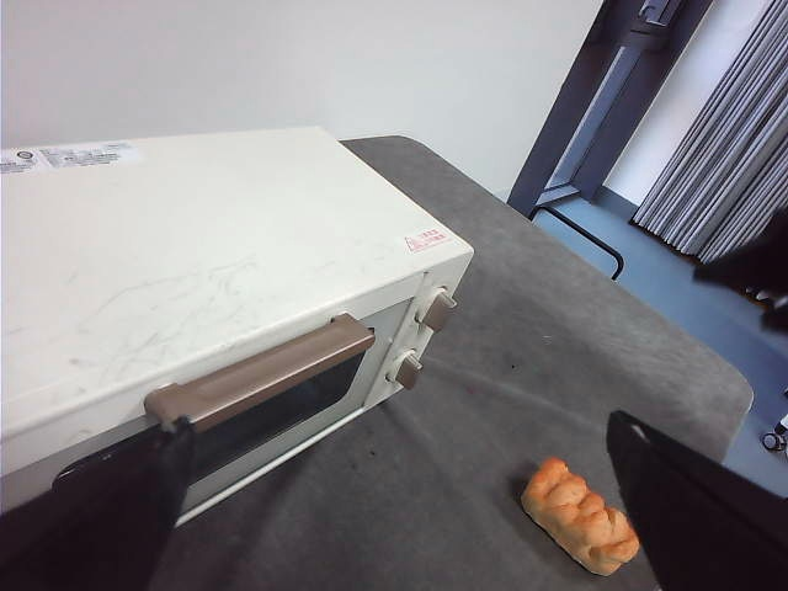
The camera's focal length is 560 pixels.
* **fingertip plane to the bread at <595, 532>:** 27.7cm
* **wrist-cam vertical offset from the gripper's centerline to the bread at <595, 532>:** Down 28.9cm
* **the handle at <217, 397> forward distance from tips along the tool axis:** 13.5cm
* **lateral gap from the gripper to the bread at <595, 532>:** Right 16.4cm
